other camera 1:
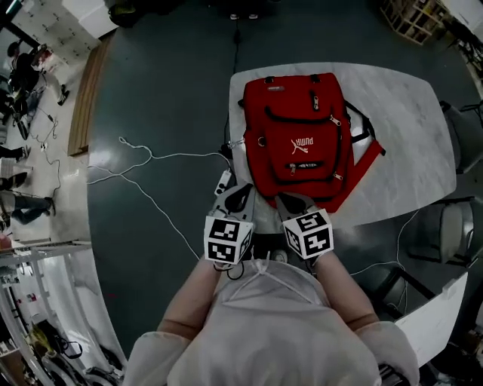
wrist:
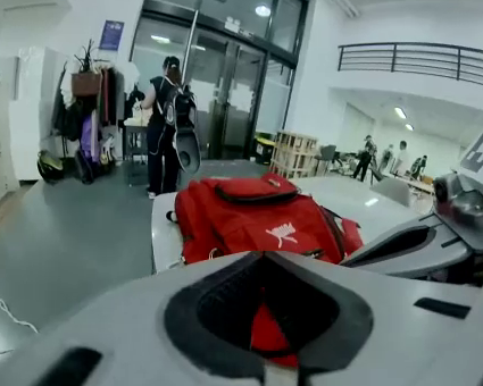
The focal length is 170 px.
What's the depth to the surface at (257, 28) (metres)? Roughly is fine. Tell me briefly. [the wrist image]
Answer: Roughly 2.5 meters from the viewpoint.
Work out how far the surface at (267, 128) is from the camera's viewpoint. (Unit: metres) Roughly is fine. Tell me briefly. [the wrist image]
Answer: The camera is 3.8 meters from the surface at (267, 128).
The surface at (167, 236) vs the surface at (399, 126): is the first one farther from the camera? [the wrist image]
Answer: no
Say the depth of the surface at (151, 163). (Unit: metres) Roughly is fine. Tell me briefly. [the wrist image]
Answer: The depth is 1.7 meters.
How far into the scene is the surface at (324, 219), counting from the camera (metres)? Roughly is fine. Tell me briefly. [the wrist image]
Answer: 0.4 meters from the camera.
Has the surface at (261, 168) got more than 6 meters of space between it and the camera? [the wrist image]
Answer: no
